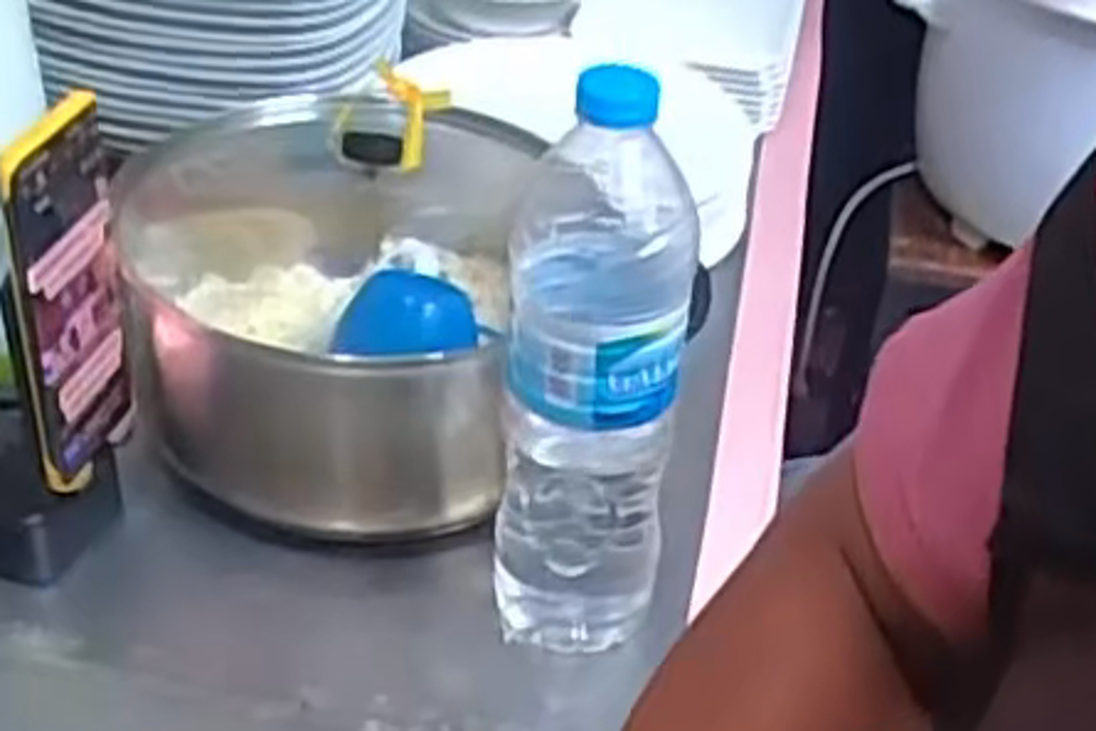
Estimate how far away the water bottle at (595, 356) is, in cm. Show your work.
Endpoints: (613, 61), (583, 654)
Physical span: about 25.6 cm
Span in pixels = sqrt((613 - 583)^2 + (654 - 61)^2) = 594 px
Focal length: about 1450 px
Depth = focal length * physical span / span in pixels = 1450 * 25.6 / 594 = 62.5 cm
